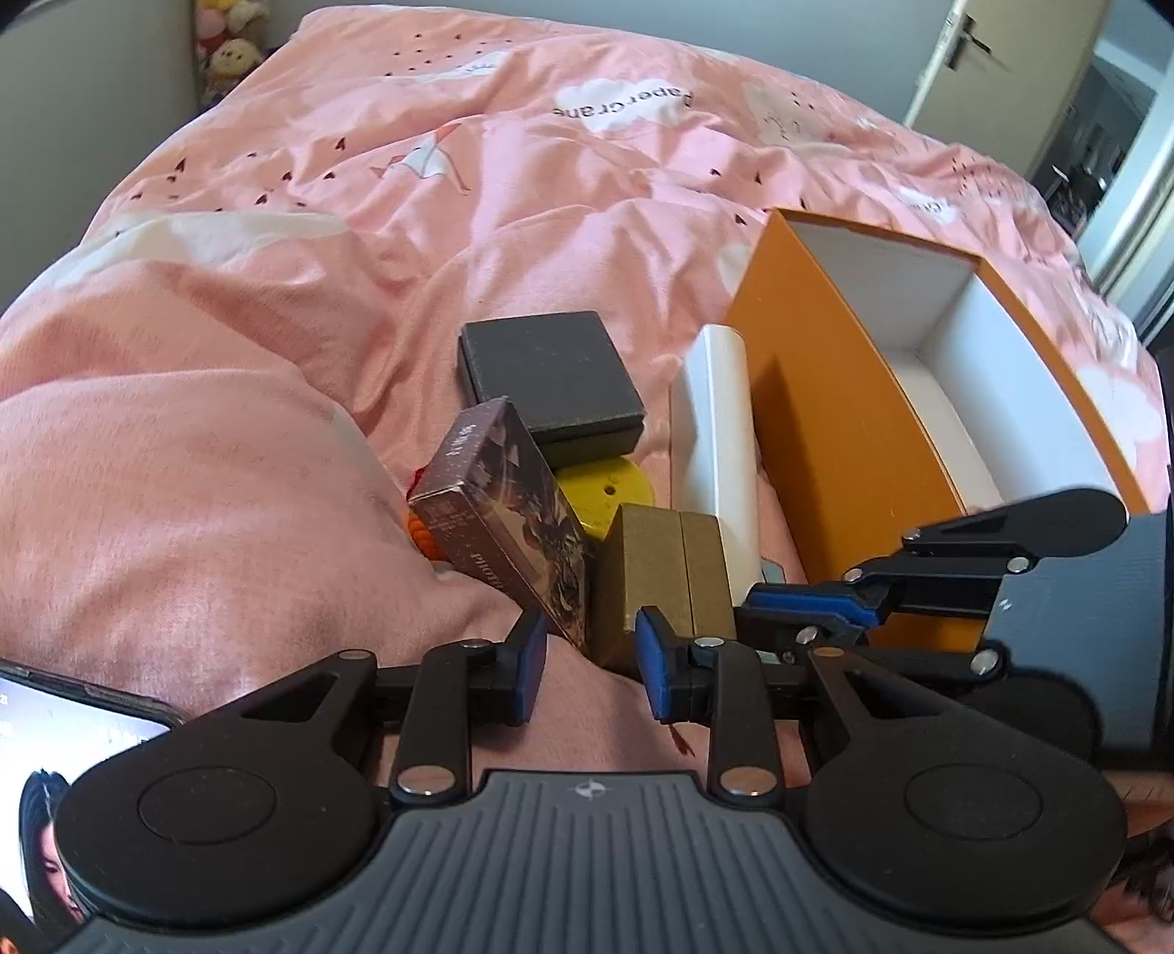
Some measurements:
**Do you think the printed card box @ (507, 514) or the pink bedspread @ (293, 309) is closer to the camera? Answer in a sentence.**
The nearer one is the printed card box.

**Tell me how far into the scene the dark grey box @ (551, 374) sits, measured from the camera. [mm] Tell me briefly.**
252 millimeters or so.

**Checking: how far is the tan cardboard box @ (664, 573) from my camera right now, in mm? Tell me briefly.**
205 millimeters or so.

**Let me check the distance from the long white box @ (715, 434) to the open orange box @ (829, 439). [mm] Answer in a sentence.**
It comes to 62 millimeters.

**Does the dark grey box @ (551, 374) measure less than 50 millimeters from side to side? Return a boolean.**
false

